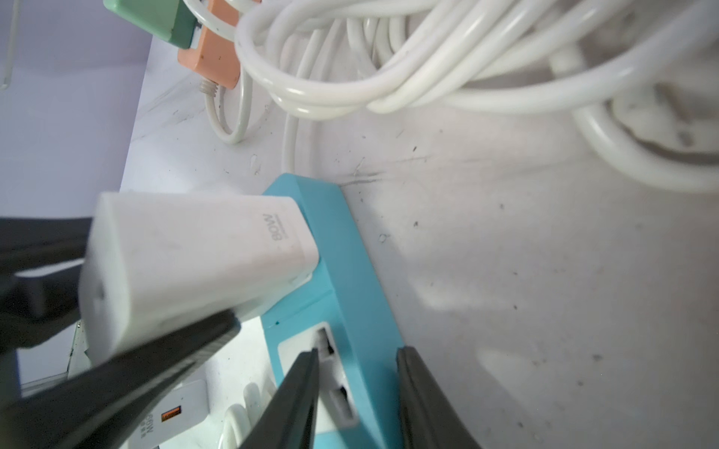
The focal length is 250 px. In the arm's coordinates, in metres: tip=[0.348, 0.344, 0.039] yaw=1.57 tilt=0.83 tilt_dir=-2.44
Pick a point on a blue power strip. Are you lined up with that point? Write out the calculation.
Blue power strip: pixel (343, 298)
Going straight down, the gripper lands at: (357, 362)
Error right in the image ≈ -0.003 m
Error up in the image ≈ 0.022 m
Image right, in the arm's axes = (cos(yaw), sin(yaw)) = (cos(1.57), sin(1.57)) = (0.001, 1.000)
Image up, in the arm's axes = (-sin(yaw), cos(yaw)) = (-1.000, 0.001)
Move = error right × image right + error up × image up = -0.003 × (0.001, 1.000) + 0.022 × (-1.000, 0.001) = (-0.022, -0.003) m
Target = tip + move = (0.348, 0.344) + (-0.022, -0.003) = (0.326, 0.341) m
Length of the move = √((-0.022)² + (-0.003)²) = 0.022 m
Lined up (within 0.02 m)? 0.022 ≥ 0.02, so no
